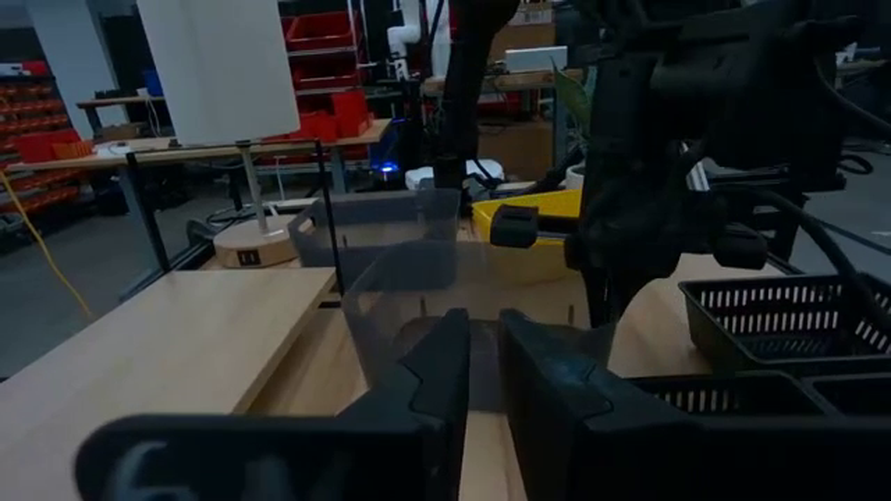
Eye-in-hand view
Along the tool's pointing axis, how far past the tip is the basket at (784, 324)?
It's 24.9 centimeters.
Tell me the distance from the viewpoint to the light wooden board at (181, 354).
34.8 centimeters, roughly.
From the gripper's perspective, how far above or below its aim is the light wooden board at (181, 354)?
13.6 centimeters down.
need to line the fingers up with the light wooden board at (181, 354), which way, left or right?
Left, I think.
How far must I translate sideways so my jaws align with the basket at (784, 324)?
That's 28.2 centimeters to the right.
